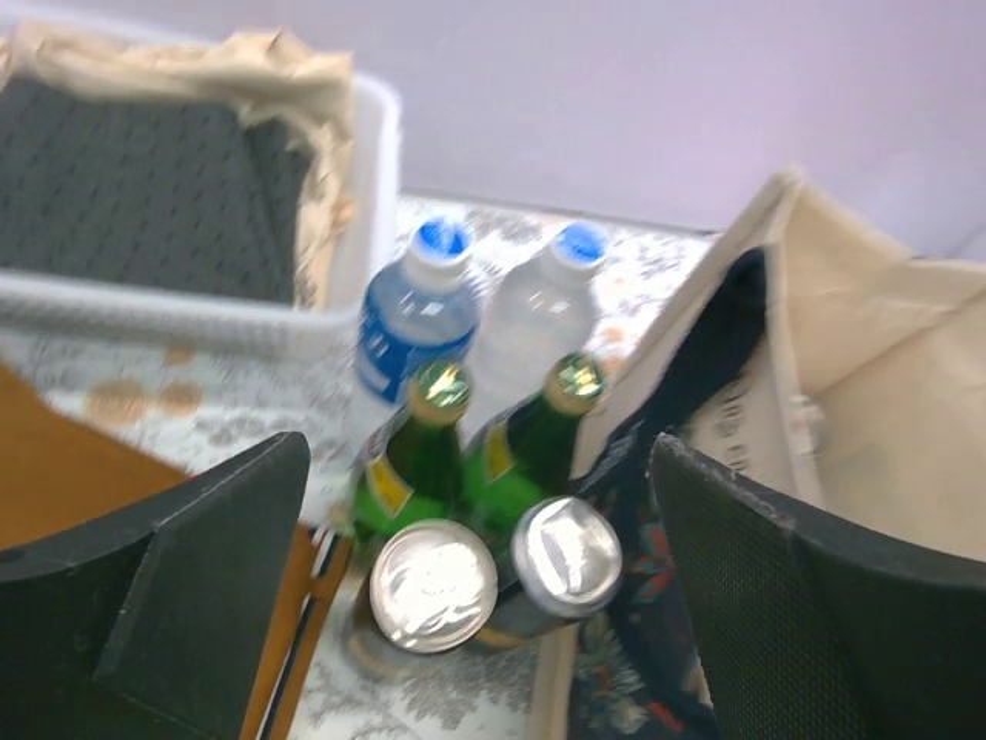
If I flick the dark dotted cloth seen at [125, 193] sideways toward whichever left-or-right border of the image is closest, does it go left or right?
left
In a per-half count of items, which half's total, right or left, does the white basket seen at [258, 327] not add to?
right
